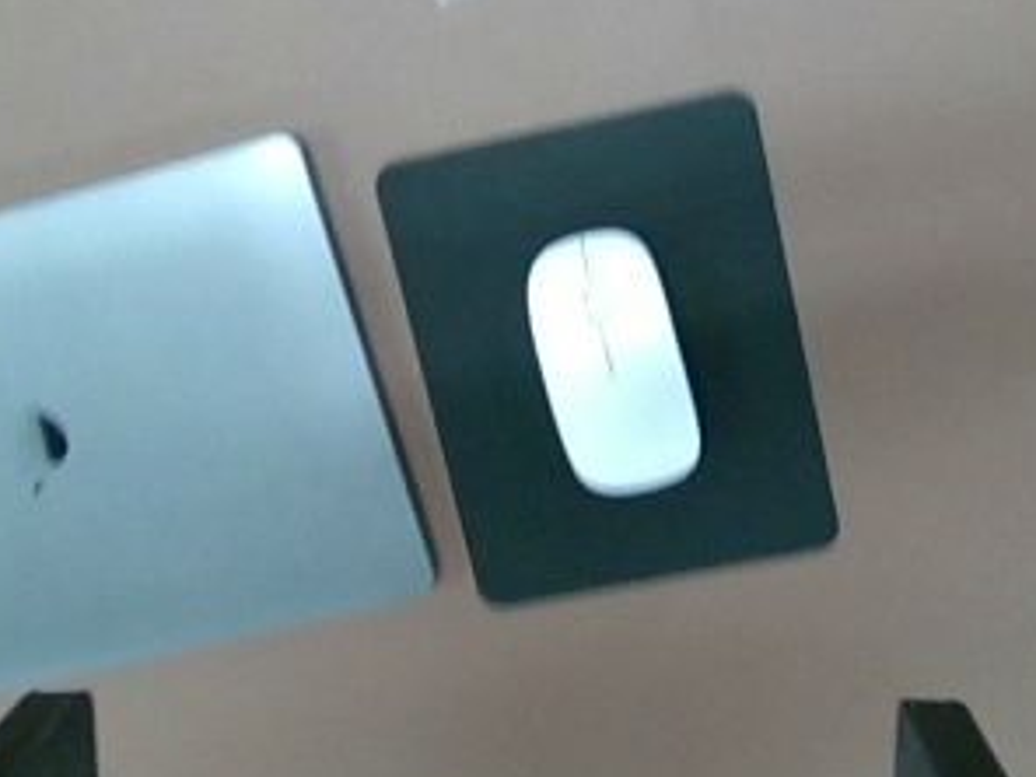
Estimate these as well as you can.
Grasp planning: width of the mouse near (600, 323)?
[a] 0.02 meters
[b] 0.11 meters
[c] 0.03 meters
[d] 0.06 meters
d
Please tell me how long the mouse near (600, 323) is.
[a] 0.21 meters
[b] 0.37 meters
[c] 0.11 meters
c
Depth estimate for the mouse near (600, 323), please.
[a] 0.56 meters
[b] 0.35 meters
a
